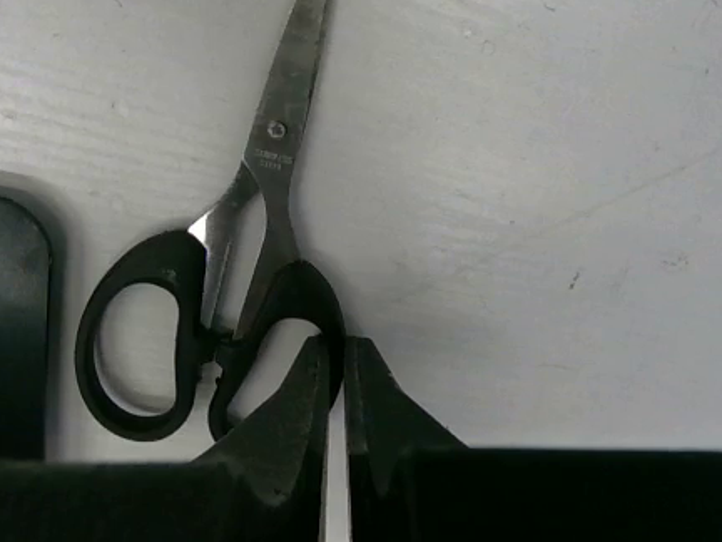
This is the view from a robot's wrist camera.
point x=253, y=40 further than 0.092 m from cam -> Yes
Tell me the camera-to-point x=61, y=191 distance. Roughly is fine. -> Approx. 0.13 m
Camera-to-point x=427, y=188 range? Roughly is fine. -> Approx. 0.14 m
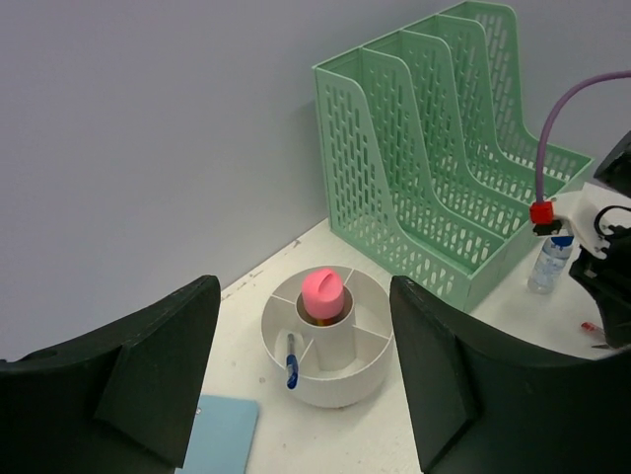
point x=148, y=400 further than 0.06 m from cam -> Yes
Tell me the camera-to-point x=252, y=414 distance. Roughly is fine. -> Approx. 0.44 m
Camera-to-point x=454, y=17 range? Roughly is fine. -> Approx. 0.54 m
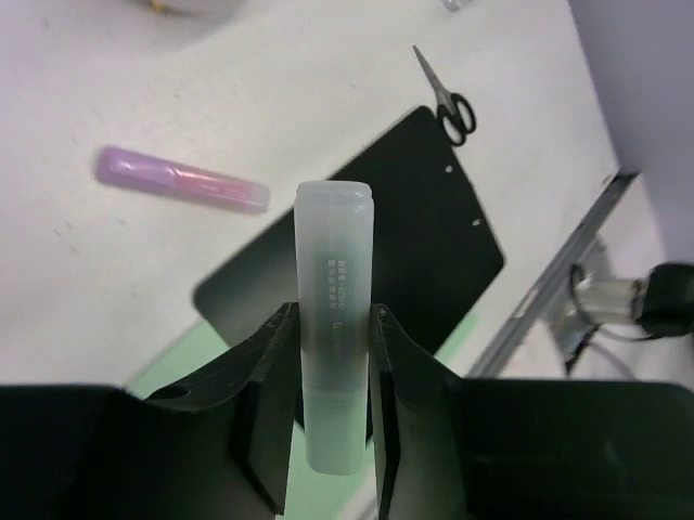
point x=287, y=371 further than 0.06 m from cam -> Yes
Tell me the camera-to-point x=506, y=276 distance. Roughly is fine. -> Approx. 0.53 m
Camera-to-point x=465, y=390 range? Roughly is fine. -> Approx. 0.03 m
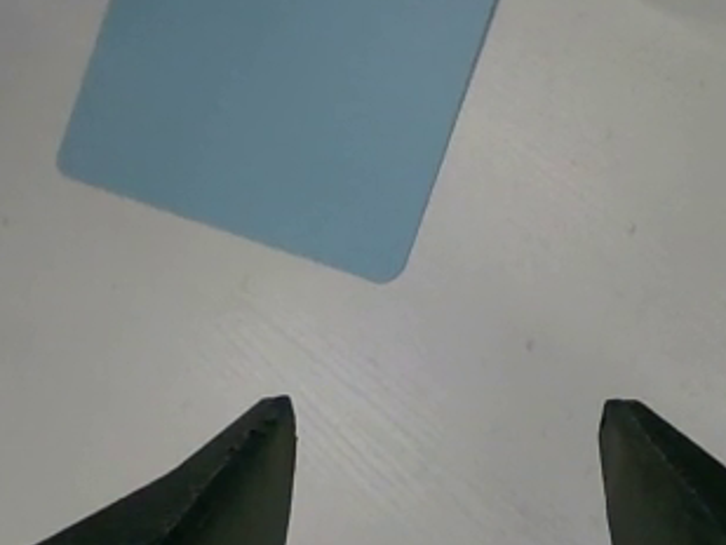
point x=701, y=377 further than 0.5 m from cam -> No
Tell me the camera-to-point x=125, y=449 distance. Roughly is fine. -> Approx. 0.46 m
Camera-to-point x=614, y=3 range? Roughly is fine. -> Approx. 0.39 m
